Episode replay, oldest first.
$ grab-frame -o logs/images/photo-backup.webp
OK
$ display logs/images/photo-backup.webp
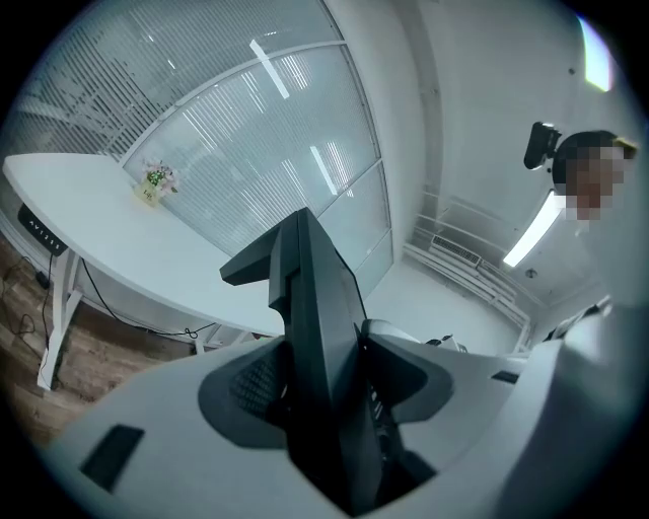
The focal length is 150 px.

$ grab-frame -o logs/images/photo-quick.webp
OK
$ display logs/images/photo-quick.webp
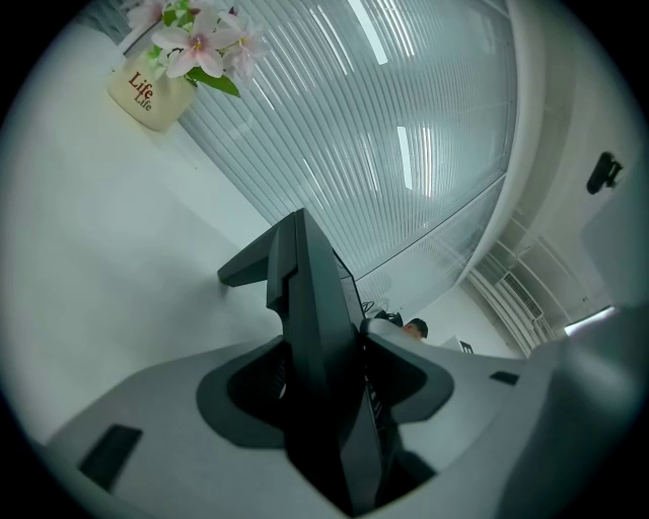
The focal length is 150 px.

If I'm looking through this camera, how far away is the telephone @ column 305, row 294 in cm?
The telephone @ column 305, row 294 sits about 10 cm away.

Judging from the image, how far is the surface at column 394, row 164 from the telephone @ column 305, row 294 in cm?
Best guess: 50 cm.

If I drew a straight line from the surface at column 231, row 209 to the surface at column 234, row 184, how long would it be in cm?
It comes to 12 cm.

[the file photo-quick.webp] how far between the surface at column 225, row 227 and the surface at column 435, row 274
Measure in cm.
Approximately 159 cm.

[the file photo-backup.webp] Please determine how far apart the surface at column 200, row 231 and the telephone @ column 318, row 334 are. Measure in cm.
92 cm

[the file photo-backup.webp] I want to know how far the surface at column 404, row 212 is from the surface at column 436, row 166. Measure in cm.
They're about 92 cm apart.

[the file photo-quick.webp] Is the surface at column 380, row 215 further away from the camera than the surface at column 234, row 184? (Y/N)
Y

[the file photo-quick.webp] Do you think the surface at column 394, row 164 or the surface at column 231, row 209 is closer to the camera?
The surface at column 231, row 209 is the nearer one.

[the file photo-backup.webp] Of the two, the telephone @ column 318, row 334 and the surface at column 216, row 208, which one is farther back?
Farther: the surface at column 216, row 208

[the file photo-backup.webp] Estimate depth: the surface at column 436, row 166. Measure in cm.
Around 180 cm.

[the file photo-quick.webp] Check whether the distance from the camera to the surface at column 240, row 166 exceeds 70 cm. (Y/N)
N

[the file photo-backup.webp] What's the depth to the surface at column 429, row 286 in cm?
About 250 cm.

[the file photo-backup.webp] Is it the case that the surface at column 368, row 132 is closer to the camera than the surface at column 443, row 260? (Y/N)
Y

